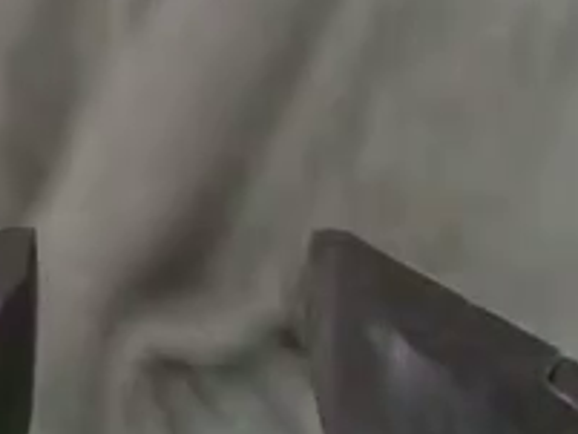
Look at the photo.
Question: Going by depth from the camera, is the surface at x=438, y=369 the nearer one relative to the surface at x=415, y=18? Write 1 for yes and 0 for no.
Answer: 1

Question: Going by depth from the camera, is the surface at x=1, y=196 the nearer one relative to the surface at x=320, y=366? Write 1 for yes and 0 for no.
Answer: 0

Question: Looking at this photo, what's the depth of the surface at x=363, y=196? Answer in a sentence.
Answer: The surface at x=363, y=196 has a depth from the camera of 16.2 cm.

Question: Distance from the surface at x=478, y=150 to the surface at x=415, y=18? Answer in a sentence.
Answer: Measured point to point, the surface at x=415, y=18 and the surface at x=478, y=150 are 2.4 cm apart.

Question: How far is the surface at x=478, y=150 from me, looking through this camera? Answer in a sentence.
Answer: The scene depth at the surface at x=478, y=150 is 16.2 cm.

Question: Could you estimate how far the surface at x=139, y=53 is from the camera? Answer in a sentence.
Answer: Along the camera's viewing axis, the surface at x=139, y=53 is 15.6 cm out.

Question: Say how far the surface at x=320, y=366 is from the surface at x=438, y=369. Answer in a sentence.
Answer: In the real scene, the surface at x=320, y=366 and the surface at x=438, y=369 are separated by 2.6 cm, point to point.

